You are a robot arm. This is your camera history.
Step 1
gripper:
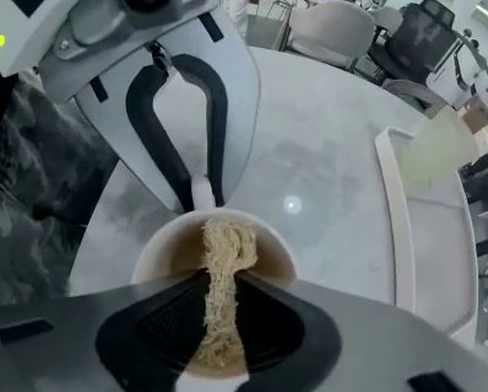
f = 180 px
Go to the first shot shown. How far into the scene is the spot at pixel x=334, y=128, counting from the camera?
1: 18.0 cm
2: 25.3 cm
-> 2
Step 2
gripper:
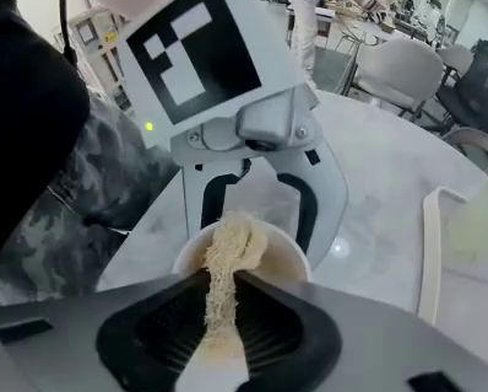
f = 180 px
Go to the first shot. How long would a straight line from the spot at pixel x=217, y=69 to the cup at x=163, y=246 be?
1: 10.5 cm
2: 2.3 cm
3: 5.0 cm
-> 1
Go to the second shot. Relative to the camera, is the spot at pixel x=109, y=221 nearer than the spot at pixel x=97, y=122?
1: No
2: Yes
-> 1
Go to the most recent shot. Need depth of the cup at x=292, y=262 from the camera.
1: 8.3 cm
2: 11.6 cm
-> 2
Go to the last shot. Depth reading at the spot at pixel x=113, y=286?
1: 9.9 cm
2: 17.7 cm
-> 2
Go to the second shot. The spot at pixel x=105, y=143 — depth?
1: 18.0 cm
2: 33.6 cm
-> 1
